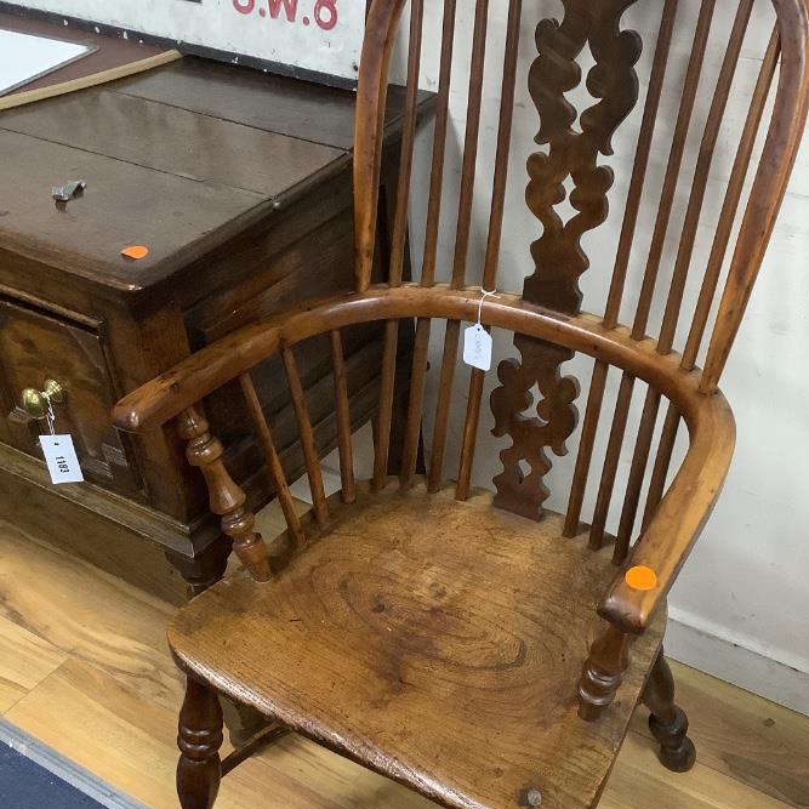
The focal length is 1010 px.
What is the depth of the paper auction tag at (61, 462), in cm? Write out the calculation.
Edge pixels: (53, 434), (68, 484)
True size ≈ 5.7 cm
Size in pixels = √((68 − 53)² + (484 − 434)²) = 52 px
Depth = focal length × true size / size in pixels = 1010 × 5.7 / 52 = 110.7 cm
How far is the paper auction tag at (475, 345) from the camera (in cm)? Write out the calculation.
Edge pixels: (478, 323), (475, 369)
True size ≈ 5.1 cm
Size in pixels = √((478 − 475)² + (369 − 323)²) = 46 px
Depth = focal length × true size / size in pixels = 1010 × 5.1 / 46 = 112.0 cm
